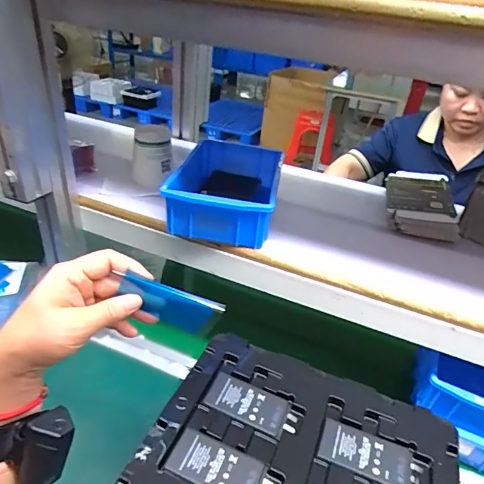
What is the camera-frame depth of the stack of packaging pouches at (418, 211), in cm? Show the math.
Edge pixels: (387, 215), (459, 215)
True span across the line of sight ≈ 10.8 cm
Span in pixels = 459 - 387 = 72 px
Focal length ≈ 400 px
Depth = focal length · true span / span in pixels = 400 · 10.8 / 72 = 60.0 cm
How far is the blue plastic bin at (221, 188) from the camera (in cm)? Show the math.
Edge pixels: (160, 186), (275, 206)
True span across the line of sight ≈ 15.8 cm
Span in pixels = √((275 - 160)² + (206 - 186)²) = 117 px
Depth = focal length · true span / span in pixels = 400 · 15.8 / 117 = 54.0 cm
